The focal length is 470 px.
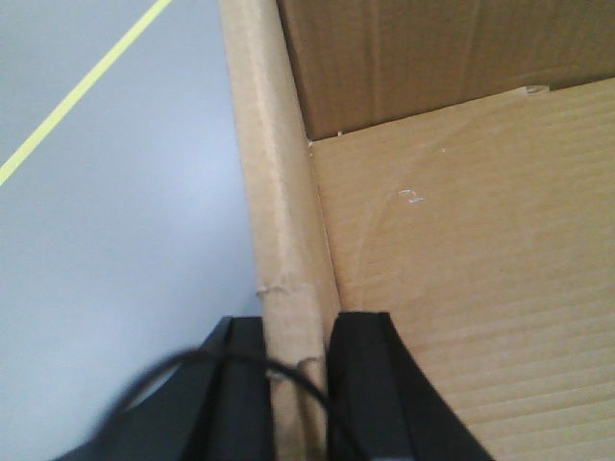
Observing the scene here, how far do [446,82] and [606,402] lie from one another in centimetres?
20.1

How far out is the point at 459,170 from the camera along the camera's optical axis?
305 mm

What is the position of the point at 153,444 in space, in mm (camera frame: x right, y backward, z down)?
(-20, -66, 32)

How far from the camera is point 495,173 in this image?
302mm

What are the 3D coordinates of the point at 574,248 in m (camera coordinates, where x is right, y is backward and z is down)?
(0.162, -0.279, 0.022)

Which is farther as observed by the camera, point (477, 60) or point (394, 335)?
point (477, 60)

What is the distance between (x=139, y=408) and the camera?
0.250ft

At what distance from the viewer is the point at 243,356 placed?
0.292ft

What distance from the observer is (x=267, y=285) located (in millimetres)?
96

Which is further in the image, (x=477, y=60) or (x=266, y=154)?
(x=477, y=60)

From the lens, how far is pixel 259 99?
0.406 ft

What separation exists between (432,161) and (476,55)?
0.068m

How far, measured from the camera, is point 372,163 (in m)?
0.314

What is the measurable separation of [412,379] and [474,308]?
8.11 inches

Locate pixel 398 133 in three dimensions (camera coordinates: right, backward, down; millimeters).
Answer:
(69, -324, -53)

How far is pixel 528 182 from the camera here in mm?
298

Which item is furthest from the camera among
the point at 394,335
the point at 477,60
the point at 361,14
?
the point at 477,60

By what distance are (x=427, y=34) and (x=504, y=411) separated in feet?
0.667

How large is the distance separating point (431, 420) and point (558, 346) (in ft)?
0.741

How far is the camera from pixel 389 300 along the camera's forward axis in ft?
0.907

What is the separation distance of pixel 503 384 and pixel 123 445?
9.25 inches

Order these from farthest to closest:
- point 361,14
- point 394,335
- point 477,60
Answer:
point 477,60 → point 361,14 → point 394,335

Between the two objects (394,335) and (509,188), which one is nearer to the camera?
(394,335)
